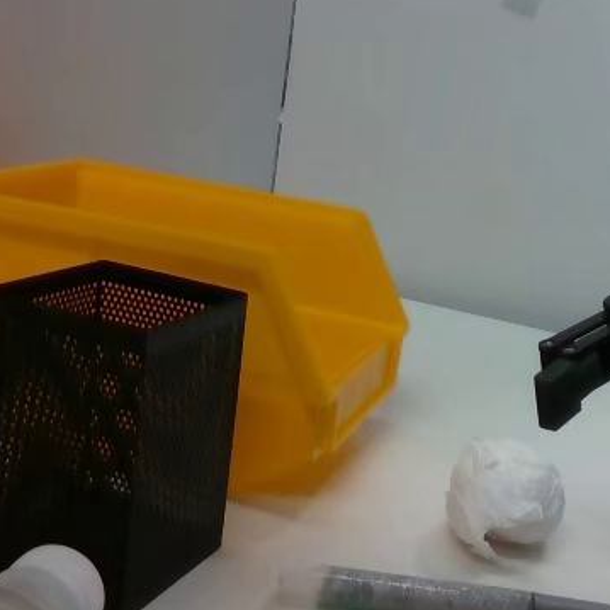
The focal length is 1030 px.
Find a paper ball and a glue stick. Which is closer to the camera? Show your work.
Paper ball: pixel (503, 498), depth ~ 44.5 cm
Glue stick: pixel (446, 598), depth ~ 39.8 cm
Compare the depths: 39.8 < 44.5
Closer: glue stick
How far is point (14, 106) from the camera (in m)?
0.603
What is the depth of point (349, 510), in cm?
48.4
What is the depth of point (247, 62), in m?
0.856
